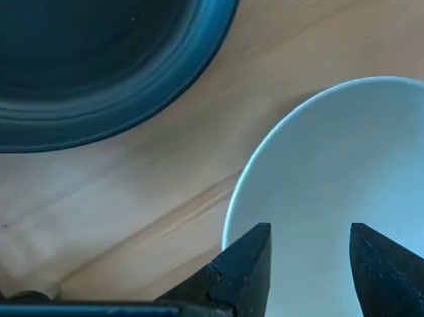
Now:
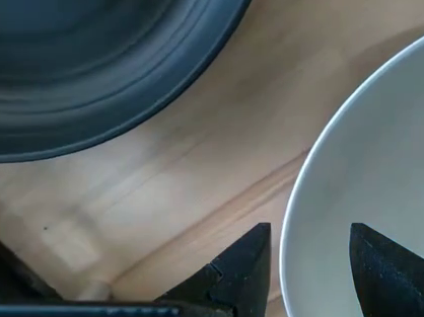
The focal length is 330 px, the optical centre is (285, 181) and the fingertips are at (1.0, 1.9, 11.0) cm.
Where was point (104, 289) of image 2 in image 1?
[53, 288]
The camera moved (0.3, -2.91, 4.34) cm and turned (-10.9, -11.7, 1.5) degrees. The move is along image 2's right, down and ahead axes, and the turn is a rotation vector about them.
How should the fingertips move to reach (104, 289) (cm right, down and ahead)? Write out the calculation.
Match in image 1: (53, 288)
Lens distortion: small
Without the rotation = (53, 288) rotated by (10.9, 11.7, -1.5) degrees = (151, 219)
Parallax in y = 219 - 289 = -70 px
Pixels from centre = 219 - 181 = 38 px
Depth = (focal length * move down - pixels from centre * move ahead) / parallax = (330 * (-2.91) - 38 * 4.34) / (-70) = (-960.3 - 164.92) / (-70) = -1125.22 / (-70) = 16.1 cm
Right of the camera = (x - centre x) * depth / focal length = (104 - 285) * 16.1 / 330 = -8.8 cm
Down from the camera = (y - centre y) * depth / focal length = (289 - 181) * 16.1 / 330 = 5.3 cm
Offset = (right, down, depth) - fingertips = (-8.8, 5.3, 16.1) - (1.0, 1.9, 11.0) = (-9.8, 3.4, 5.1) cm
Would the fingertips close on that exact spot? no
